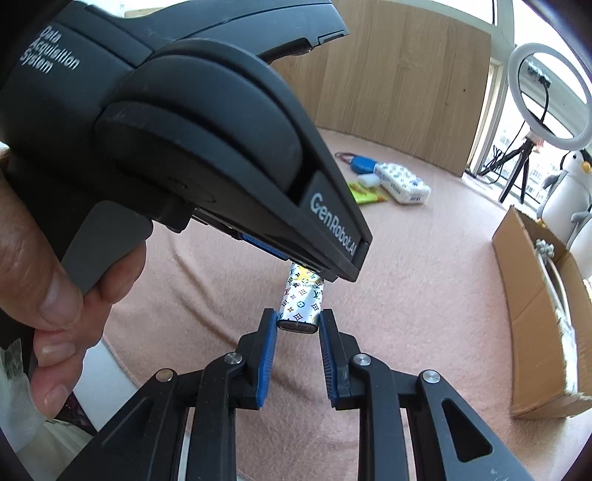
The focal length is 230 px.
(1) What is the depth separation between the surface at (155, 257) and the surface at (479, 229), the farther of the two, in millimeters? Roughly is fine. Tell me briefly.
Solution: Around 72 millimeters deeper.
(2) Tell me which of the surface at (251, 398) and the surface at (251, 330) is more distant from the lens. Answer in a sentence.
Solution: The surface at (251, 330) sits farther back.
(3) Depth difference? the surface at (401, 292) vs. the surface at (334, 378). Answer in millimeters. Roughly is fine. Tell me briefly.
Solution: 100 millimeters.
(4) What is the depth value of the surface at (439, 141), in millimeters? Roughly is fine. Tell me briefly.
Solution: Estimated at 379 millimeters.
(5) Distance of the surface at (251, 398) relative to the surface at (334, 378), in millimeters? Roughly is fine. Tell me briefly.
Solution: ~30 millimeters
